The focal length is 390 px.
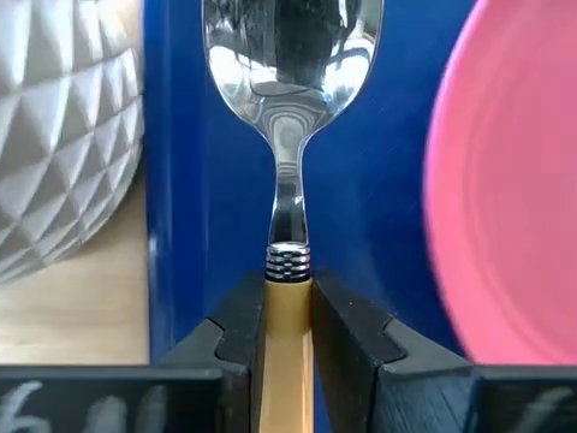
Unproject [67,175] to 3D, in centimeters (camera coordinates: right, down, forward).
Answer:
(-5.8, -1.1, 9.7)

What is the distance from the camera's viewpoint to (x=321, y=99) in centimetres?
9.5

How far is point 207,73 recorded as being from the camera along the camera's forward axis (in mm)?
169

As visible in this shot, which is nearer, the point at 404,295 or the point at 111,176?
the point at 111,176

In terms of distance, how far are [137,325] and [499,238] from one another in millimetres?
164

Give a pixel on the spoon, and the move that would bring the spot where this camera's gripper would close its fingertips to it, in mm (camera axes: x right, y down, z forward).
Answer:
[287,72], offset (-1, -54, -17)

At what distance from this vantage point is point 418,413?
0.164ft

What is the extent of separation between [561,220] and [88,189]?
0.628 ft

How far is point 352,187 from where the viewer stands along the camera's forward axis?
0.18 meters

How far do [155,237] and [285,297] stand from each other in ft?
0.25

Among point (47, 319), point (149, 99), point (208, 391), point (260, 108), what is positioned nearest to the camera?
point (208, 391)

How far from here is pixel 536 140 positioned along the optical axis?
0.569 feet

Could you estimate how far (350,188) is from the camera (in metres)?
0.18

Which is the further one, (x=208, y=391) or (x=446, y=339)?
(x=446, y=339)

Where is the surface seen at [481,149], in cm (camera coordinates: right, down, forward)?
(7.9, -2.8, 16.8)

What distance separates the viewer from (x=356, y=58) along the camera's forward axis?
3.65 inches

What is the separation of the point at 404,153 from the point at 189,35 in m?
0.11

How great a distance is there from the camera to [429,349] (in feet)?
0.21
